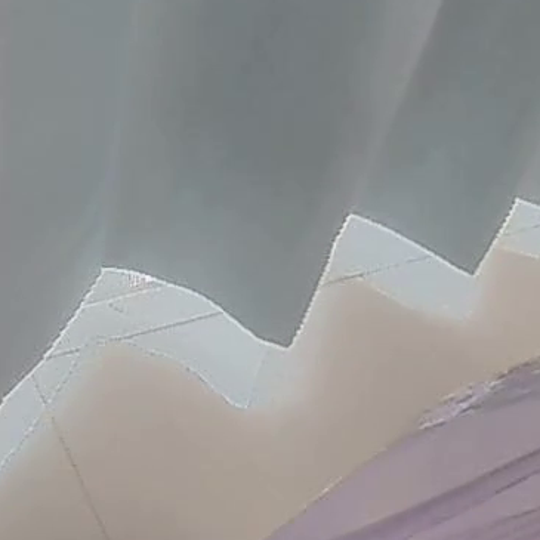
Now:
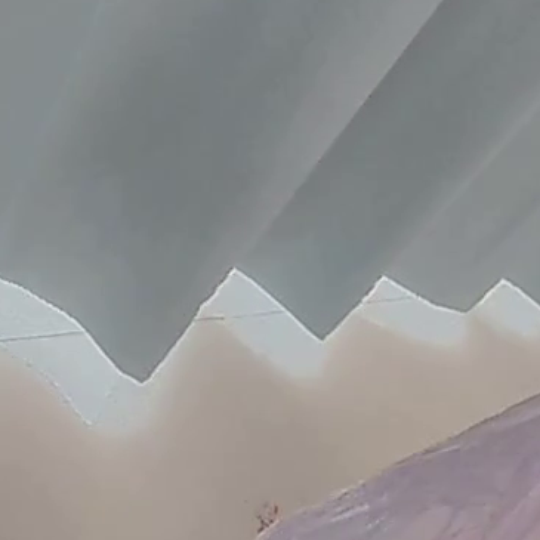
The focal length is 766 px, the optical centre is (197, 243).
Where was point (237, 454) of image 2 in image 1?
[405, 412]
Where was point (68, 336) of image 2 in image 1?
[200, 319]
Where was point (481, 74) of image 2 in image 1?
out of view
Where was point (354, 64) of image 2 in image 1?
out of view
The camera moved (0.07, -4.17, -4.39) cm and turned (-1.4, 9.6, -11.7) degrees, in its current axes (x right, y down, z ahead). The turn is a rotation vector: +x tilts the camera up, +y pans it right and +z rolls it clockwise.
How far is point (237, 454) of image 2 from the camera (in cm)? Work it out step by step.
Same point in image 1: (405, 412)
Lens distortion: too large to triangulate
Depth ≈ 59.9 cm
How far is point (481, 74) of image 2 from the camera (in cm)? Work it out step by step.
Same point in image 1: out of view, so can't triangulate
Depth ≈ 52.3 cm
